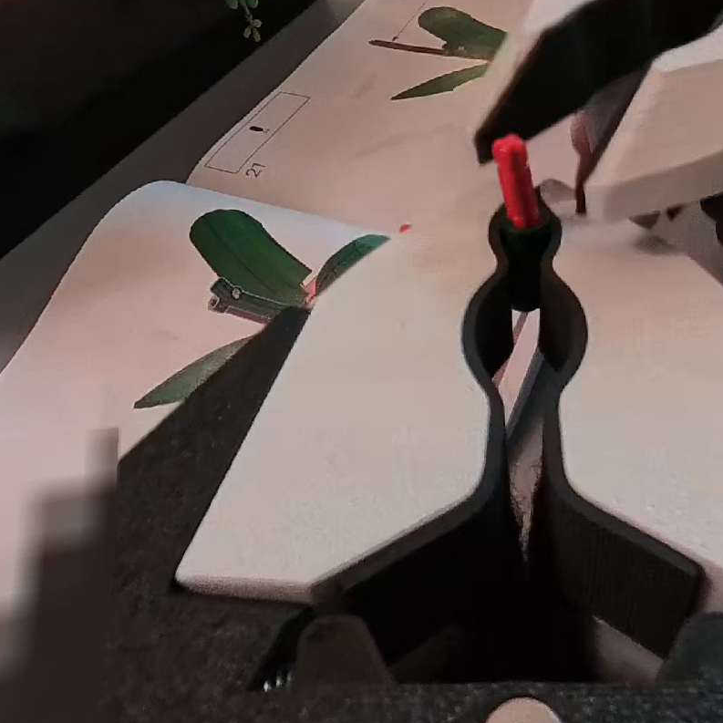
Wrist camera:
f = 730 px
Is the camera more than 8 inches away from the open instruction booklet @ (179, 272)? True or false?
True.
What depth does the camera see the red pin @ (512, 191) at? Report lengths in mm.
106 millimeters.
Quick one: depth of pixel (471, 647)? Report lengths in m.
0.190 meters.
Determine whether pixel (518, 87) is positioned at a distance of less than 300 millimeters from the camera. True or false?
True.
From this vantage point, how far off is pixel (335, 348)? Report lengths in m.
0.093 meters.
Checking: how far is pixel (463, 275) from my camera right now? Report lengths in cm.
9.9 centimeters.
